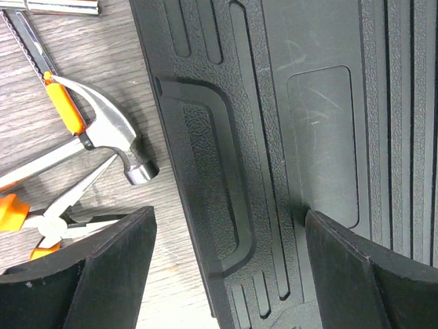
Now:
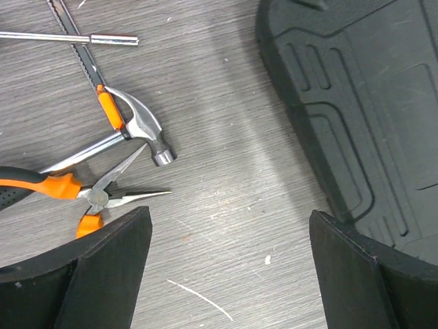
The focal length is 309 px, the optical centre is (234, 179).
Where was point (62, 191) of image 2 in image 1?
out of view
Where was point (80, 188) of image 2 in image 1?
[26, 215]
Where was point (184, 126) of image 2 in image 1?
hidden
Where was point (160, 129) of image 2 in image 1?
[134, 135]
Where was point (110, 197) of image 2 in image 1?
[69, 225]
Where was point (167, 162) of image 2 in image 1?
[145, 179]
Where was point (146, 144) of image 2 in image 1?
[115, 155]
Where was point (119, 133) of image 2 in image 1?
[78, 139]
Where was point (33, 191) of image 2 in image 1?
out of view
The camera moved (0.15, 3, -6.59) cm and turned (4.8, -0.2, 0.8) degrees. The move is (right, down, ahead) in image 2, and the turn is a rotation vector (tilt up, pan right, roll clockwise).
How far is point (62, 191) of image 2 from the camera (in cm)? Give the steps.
Match in image 1: out of view, so can't triangulate
Depth ≈ 22.9 cm
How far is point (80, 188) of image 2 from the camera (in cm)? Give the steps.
Match in image 1: (26, 215)
Lens distortion: small
Corrected for the turn = (26, 215) rotated by (-4.8, 0.2, -0.8) degrees = (25, 244)
Disparity in y = 244 - 188 = 56 px
Pixels from centre = 244 - 179 = 65 px
Depth = (focal length × move down - pixels from centre × move ahead) / disparity = (309 × 3 - 65 × (-6.59)) / 56 = (927 - (-428.35)) / 56 = 1355.35 / 56 = 24.2 cm
